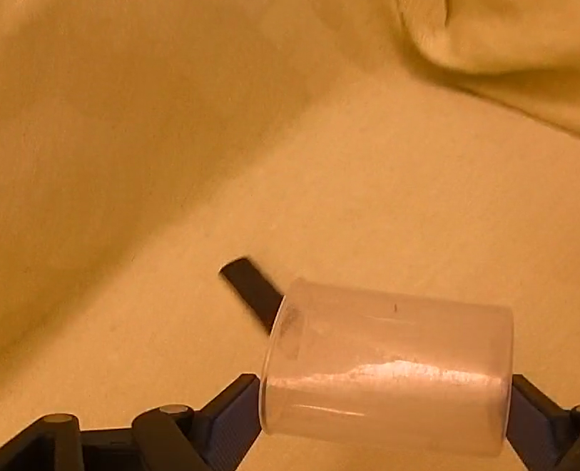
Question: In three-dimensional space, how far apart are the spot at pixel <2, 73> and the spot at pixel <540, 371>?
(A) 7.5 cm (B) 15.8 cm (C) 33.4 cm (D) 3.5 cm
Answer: C

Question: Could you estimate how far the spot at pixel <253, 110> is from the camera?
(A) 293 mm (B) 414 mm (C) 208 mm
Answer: B

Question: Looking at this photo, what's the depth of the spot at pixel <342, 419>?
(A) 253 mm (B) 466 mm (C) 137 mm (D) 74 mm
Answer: C

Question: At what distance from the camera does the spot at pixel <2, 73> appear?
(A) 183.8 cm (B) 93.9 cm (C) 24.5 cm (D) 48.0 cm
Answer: C

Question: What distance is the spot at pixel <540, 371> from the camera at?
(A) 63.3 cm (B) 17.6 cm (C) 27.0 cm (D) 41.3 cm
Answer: C

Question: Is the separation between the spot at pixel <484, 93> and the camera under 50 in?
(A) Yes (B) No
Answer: A

